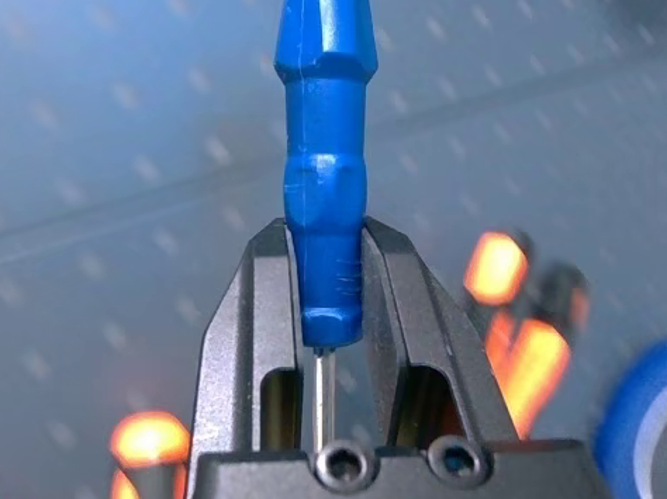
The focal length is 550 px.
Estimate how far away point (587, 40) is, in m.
0.263
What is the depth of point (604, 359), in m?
0.276
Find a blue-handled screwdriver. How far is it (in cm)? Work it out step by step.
Pixel: (325, 135)
Opposite edges: (284, 185), (366, 185)
Size in the image = 366 - 284 = 82 px
Actual size ≈ 1.8 cm
Depth = focal length × actual size / size in the image = 550 × 1.8 / 82 = 12.1 cm
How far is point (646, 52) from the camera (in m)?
0.284
